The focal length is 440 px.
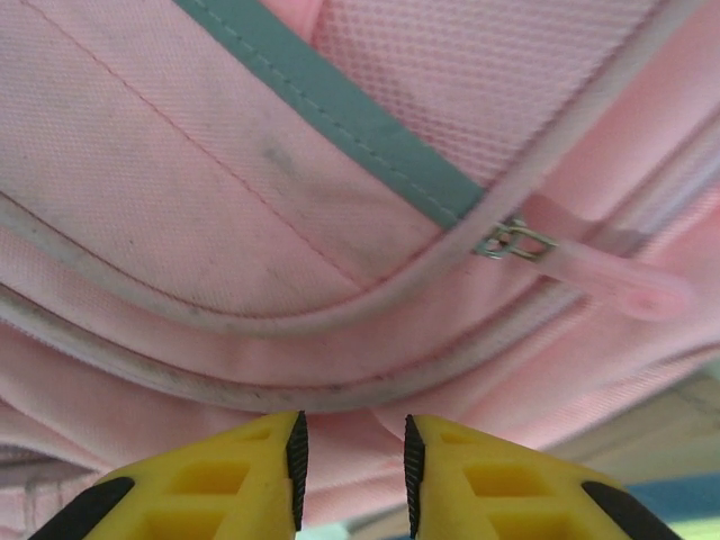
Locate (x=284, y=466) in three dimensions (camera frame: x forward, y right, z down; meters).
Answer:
(0.072, -0.011, 0.031)

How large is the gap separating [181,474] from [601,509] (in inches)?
2.35

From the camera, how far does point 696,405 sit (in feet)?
0.440

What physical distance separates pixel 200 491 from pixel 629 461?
0.136 meters

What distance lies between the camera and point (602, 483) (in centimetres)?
6.4

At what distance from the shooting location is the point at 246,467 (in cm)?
7.0

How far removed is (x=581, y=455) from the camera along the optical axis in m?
0.142

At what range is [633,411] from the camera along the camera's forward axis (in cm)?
13.7

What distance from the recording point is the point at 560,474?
66 millimetres

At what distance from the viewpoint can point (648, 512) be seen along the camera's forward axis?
0.058 metres

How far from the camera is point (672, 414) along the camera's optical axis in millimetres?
136

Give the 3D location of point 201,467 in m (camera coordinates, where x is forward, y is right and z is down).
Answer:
(0.071, -0.024, 0.031)

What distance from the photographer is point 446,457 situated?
2.79 inches

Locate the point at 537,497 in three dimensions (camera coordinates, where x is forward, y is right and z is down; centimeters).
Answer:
(6.0, 2.5, 3.1)
